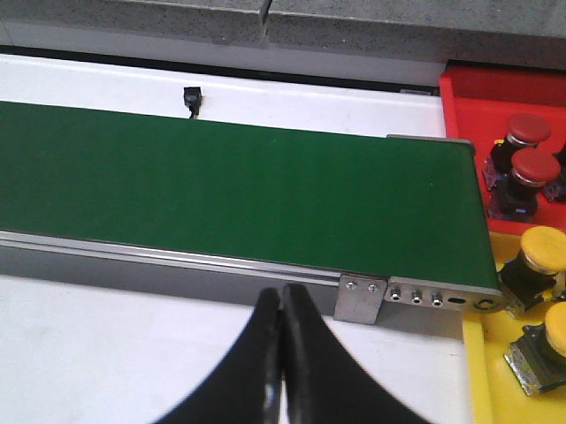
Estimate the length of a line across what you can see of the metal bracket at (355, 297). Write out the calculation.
True span ≈ 3.3 cm
Endpoints: (337, 295), (381, 302)
Apparent span = sqrt((381 - 337)^2 + (302 - 295)^2) = 45 px
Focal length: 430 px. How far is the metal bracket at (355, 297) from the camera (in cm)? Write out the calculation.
Depth = focal length * true span / apparent span = 430 * 3.3 / 45 = 31.5 cm
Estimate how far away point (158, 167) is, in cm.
37.8
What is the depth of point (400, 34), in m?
0.493
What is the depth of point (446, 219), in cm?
34.1
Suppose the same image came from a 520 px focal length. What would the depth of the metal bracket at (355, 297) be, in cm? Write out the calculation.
Depth = focal length * true span / apparent span = 520 * 3.3 / 45 = 38.1 cm
